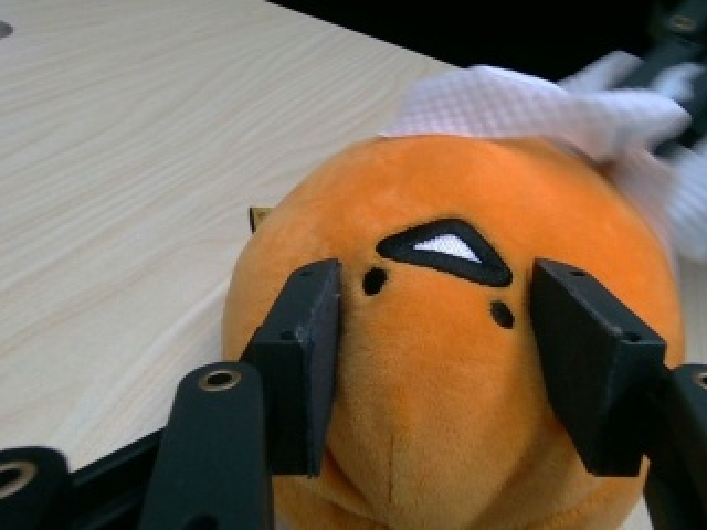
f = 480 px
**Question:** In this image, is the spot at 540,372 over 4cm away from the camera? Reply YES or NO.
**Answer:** YES.

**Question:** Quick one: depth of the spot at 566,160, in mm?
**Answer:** 120mm, roughly.

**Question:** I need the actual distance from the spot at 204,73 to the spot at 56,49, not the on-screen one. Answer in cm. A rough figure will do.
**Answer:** I get 10cm.

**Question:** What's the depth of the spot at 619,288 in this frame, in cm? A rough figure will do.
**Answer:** The depth is 9cm.

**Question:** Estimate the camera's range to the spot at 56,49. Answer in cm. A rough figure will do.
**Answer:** Its depth is about 35cm.

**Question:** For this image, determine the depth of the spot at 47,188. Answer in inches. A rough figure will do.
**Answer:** About 9in.

